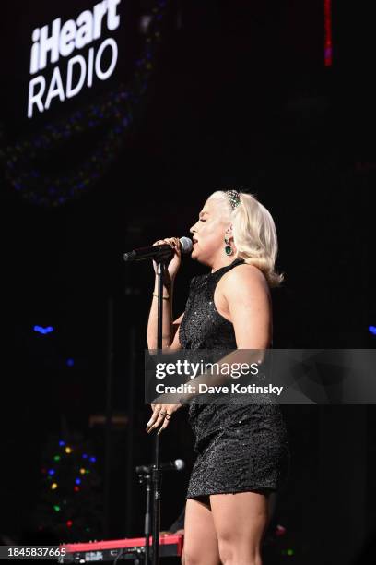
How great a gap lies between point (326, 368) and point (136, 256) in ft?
18.9

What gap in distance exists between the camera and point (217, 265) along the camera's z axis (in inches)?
199

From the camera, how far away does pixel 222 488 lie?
14.2 ft

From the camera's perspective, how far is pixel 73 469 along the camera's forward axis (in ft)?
36.7

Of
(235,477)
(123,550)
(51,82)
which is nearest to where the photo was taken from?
(235,477)

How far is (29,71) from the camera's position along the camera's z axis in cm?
934

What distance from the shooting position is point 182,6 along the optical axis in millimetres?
10250

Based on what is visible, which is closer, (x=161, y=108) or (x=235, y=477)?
(x=235, y=477)

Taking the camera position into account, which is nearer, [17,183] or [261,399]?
[261,399]

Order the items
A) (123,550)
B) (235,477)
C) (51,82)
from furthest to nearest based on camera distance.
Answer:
(51,82)
(123,550)
(235,477)

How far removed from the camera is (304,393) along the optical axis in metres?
10.6

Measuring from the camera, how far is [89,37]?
921cm

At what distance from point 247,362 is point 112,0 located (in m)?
5.15

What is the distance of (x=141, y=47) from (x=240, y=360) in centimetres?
565

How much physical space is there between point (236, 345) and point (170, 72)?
6074 mm

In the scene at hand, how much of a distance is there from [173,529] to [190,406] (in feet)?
11.7

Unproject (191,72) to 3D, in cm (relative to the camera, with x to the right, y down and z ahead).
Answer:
(2, -135, 1045)

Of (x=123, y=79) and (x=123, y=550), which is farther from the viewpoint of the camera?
(x=123, y=79)

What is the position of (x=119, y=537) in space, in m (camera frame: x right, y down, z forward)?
(-0.49, 1.82, 11.56)

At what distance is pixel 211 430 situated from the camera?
4.52 meters

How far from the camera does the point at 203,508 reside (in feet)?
14.8

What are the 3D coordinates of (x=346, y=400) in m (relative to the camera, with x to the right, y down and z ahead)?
(1.08, 0.80, 11.02)

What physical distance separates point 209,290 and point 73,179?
5.84 m
